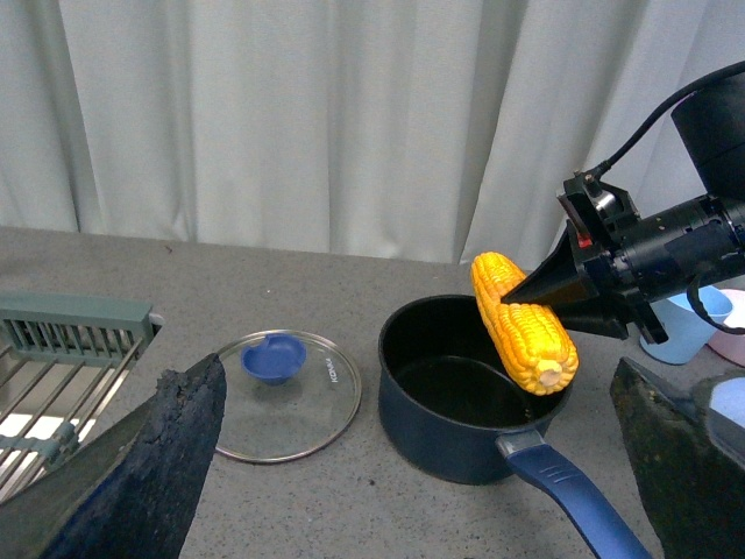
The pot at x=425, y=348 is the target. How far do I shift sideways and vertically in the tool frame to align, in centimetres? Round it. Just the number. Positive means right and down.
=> +5, +25
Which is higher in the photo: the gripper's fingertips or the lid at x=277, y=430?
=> the gripper's fingertips
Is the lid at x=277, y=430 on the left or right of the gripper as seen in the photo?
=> left
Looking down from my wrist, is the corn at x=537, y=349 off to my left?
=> nope
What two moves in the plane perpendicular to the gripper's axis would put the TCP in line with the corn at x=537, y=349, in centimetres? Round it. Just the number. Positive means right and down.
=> +10, +12
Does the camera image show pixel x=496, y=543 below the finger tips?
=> yep
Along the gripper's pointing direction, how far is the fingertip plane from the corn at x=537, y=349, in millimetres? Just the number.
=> 167
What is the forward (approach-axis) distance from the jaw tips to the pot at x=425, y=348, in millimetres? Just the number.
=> 327
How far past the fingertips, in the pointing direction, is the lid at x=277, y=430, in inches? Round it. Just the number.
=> 9
